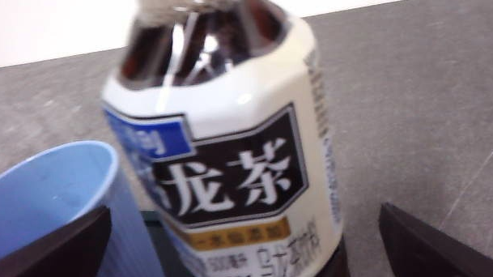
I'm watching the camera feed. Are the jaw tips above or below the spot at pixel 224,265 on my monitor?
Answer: The jaw tips appear above the spot at pixel 224,265 in the frame.
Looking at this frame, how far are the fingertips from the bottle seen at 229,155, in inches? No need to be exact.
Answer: 2 in away.
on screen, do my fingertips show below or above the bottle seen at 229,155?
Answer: In the 2D image, the fingertips are below the bottle seen at 229,155.
